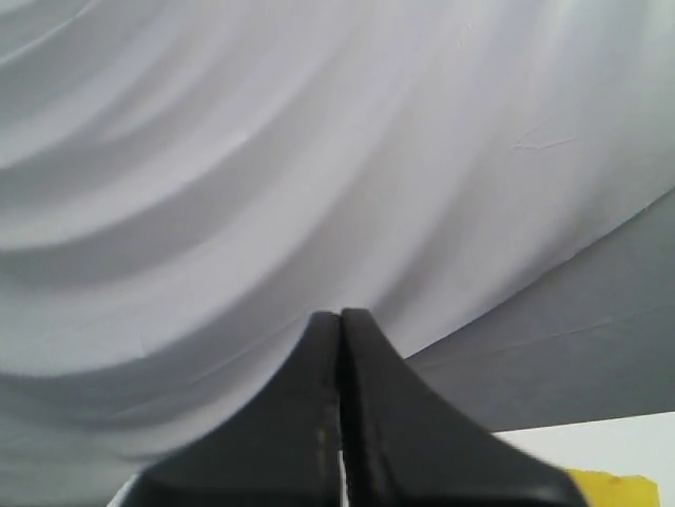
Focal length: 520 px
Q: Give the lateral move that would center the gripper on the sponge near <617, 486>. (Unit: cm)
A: right: 21.6
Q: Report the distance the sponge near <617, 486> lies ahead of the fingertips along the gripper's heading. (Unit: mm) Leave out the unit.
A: 209
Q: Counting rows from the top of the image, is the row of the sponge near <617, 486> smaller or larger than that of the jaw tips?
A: larger
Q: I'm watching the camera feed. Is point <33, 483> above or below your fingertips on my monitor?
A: below
